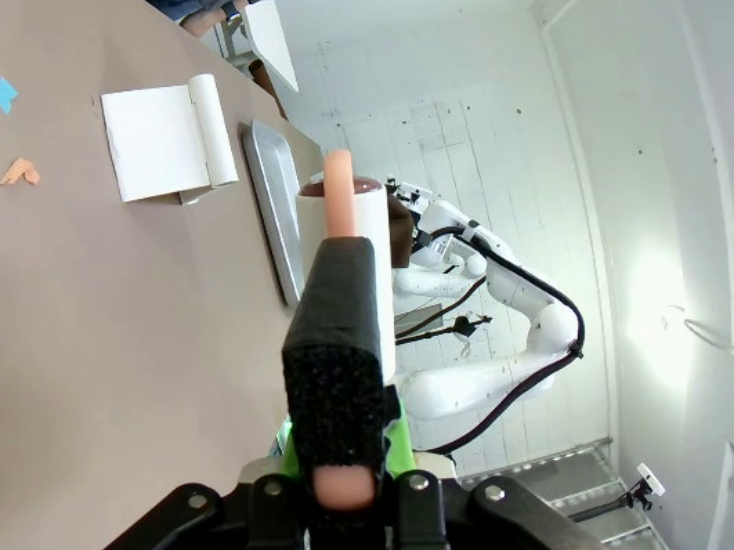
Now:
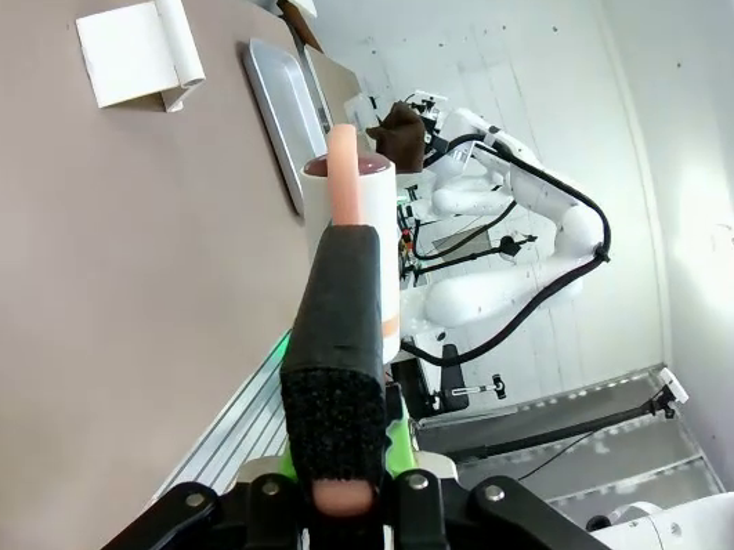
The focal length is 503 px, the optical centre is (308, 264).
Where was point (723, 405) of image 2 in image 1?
[672, 478]
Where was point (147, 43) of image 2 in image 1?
[177, 133]
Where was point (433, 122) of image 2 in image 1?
[418, 215]
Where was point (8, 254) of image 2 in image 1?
[38, 382]
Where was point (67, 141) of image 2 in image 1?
[92, 242]
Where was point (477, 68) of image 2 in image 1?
[438, 146]
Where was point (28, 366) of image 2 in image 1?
[63, 509]
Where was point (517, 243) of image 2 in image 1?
[472, 324]
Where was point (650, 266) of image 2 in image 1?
[599, 344]
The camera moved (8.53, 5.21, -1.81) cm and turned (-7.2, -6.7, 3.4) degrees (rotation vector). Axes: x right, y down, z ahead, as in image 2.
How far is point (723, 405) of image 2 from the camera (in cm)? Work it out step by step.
Same point in image 1: (672, 478)
Lens distortion: too large to triangulate
Estimated depth ≈ 237.9 cm
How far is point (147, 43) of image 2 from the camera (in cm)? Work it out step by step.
Same point in image 1: (177, 133)
Lens distortion: too large to triangulate
Estimated depth ≈ 46.0 cm
